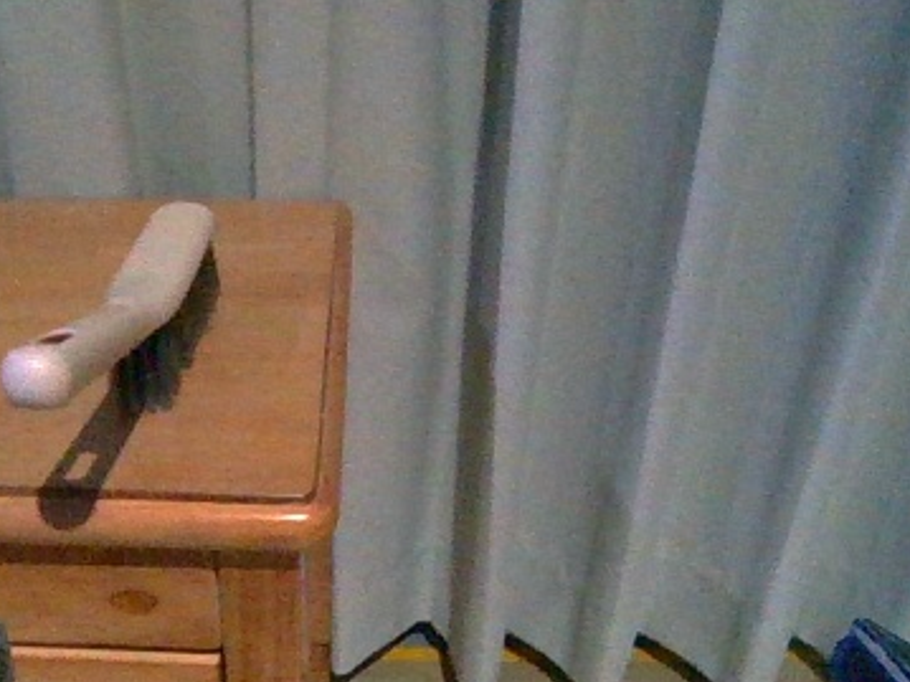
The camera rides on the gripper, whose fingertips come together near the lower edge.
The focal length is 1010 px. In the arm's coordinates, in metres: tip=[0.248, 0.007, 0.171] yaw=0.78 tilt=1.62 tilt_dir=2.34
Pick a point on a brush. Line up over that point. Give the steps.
Brush: pixel (122, 305)
Spot straight below the gripper: below the image
Gap right in the image ≈ -0.102 m
Gap up in the image ≈ 0.337 m
Image right, in the arm's axes = (cos(yaw), sin(yaw)) = (cos(0.78), sin(0.78)) = (0.711, 0.703)
Image up, in the arm's axes = (-sin(yaw), cos(yaw)) = (-0.703, 0.711)
Move = gap right × image right + gap up × image up = -0.102 × (0.711, 0.703) + 0.337 × (-0.703, 0.711) = (-0.309, 0.168) m
New position = tip + move = (0.248, 0.007) + (-0.309, 0.168) = (-0.061, 0.175) m
Length of the move = √((-0.309)² + 0.168²) = 0.352 m
Lined up before moving (within 0.02 m)? 0.352 ≥ 0.02, so no
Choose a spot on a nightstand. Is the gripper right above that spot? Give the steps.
Nightstand: pixel (244, 498)
Spot straight below the gripper: below the image
Gap right in the image ≈ -0.053 m
Gap up in the image ≈ 0.309 m
Image right, in the arm's axes = (cos(yaw), sin(yaw)) = (cos(0.78), sin(0.78)) = (0.711, 0.703)
Image up, in the arm's axes = (-sin(yaw), cos(yaw)) = (-0.703, 0.711)
Move = gap right × image right + gap up × image up = -0.053 × (0.711, 0.703) + 0.309 × (-0.703, 0.711) = (-0.255, 0.182) m
New position = tip + move = (0.248, 0.007) + (-0.255, 0.182) = (-0.007, 0.189) m
Length of the move = √((-0.255)² + 0.182²) = 0.313 m
Lined up (within 0.02 m)? 0.313 ≥ 0.02, so no
